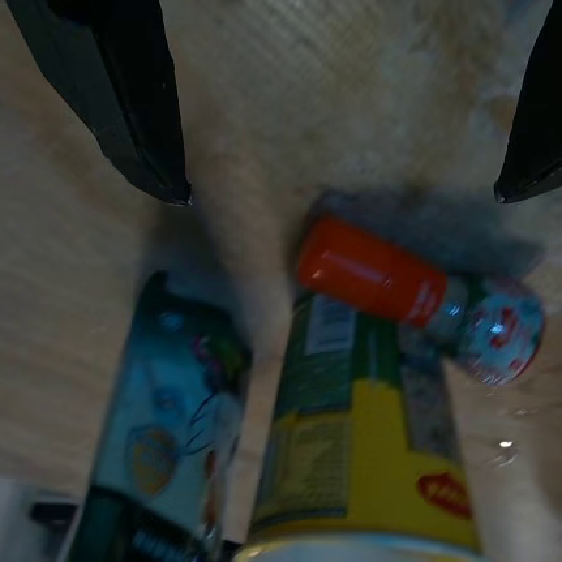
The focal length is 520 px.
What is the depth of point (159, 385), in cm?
20.1
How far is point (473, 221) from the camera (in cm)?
19.2
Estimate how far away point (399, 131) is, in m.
0.16
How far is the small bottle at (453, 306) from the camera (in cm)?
19.6
